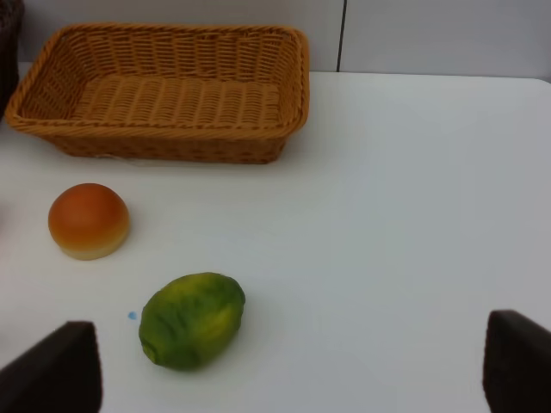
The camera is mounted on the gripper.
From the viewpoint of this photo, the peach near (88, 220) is 44.9 centimetres away.
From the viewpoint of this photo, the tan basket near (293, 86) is 58.3 centimetres away.
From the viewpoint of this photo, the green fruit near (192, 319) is 36.2 centimetres away.
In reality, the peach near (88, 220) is 6.7 centimetres wide.
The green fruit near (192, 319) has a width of 7.1 centimetres.
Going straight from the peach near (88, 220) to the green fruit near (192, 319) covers 15.1 centimetres.
